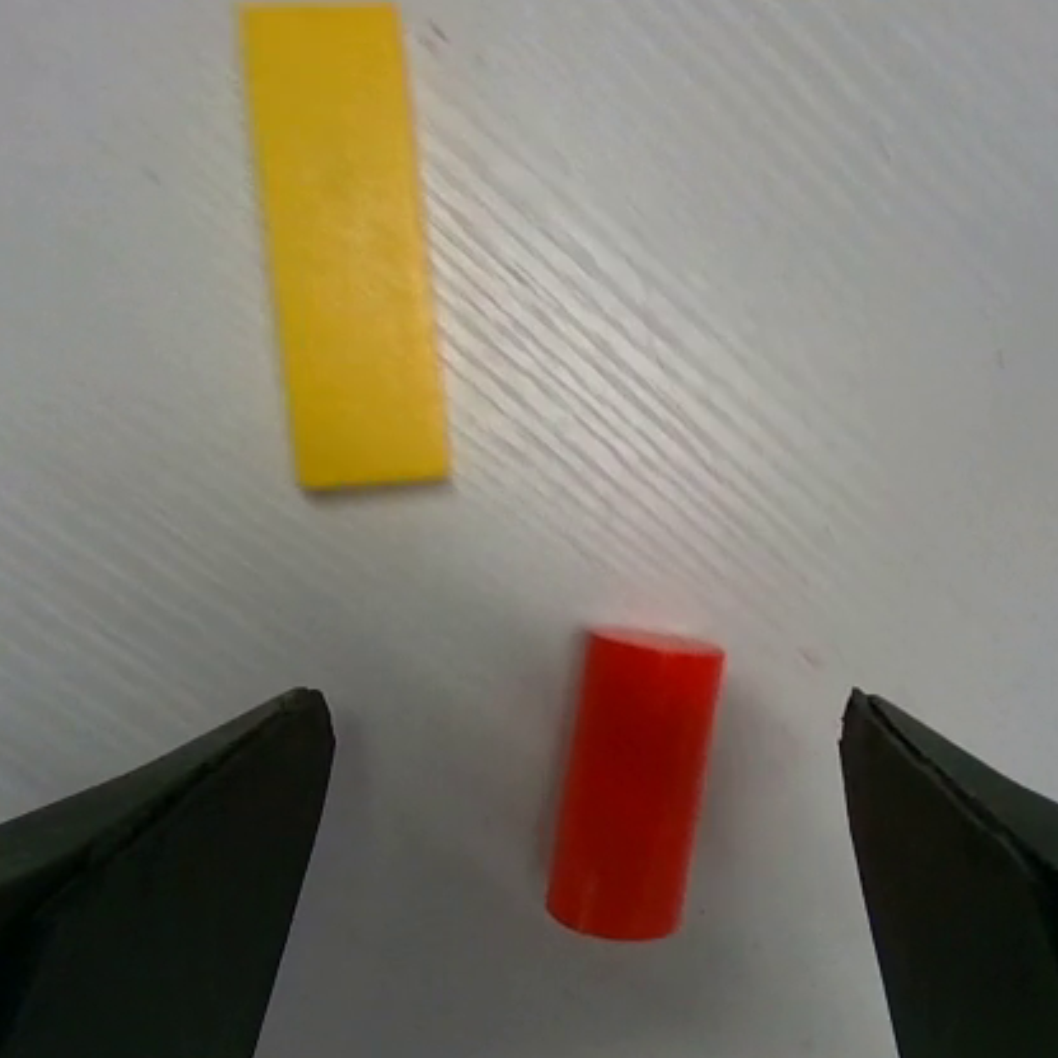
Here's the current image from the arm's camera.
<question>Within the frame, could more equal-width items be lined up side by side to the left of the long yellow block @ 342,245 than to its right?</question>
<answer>no</answer>
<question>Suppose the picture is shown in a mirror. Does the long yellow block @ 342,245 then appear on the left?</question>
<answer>no</answer>
